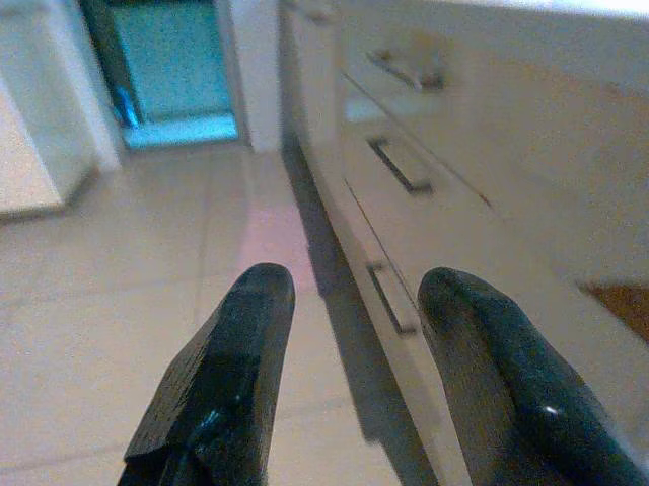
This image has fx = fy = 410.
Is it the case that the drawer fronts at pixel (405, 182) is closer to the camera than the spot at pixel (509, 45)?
no
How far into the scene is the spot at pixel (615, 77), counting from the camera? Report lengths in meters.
The spot at pixel (615, 77) sits about 0.224 meters away.
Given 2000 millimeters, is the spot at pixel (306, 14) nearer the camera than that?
yes
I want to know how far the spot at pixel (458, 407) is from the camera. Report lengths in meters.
I'd say 0.085 meters.
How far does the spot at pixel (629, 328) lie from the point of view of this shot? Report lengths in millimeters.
Close to 254 millimeters.
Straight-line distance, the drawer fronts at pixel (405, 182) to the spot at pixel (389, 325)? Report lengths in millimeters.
Around 394 millimeters, point to point.
